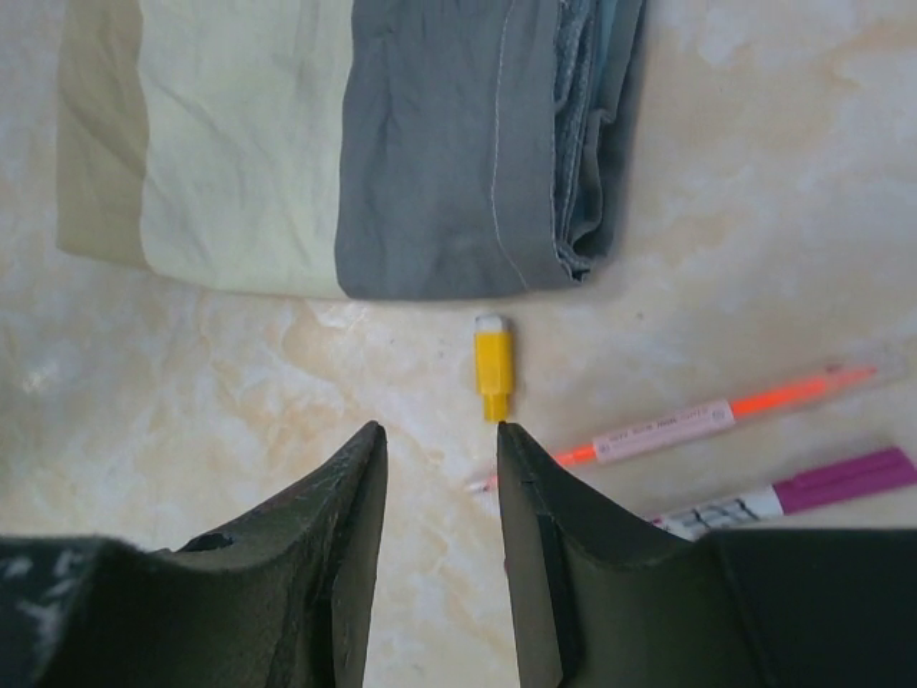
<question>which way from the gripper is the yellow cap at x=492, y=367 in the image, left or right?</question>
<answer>right</answer>
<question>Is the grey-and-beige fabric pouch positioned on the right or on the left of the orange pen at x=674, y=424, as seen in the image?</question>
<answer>left</answer>
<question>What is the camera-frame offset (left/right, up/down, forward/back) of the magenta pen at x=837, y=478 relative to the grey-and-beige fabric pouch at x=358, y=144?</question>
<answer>159 millimeters to the right, 121 millimeters down, 44 millimeters back</answer>
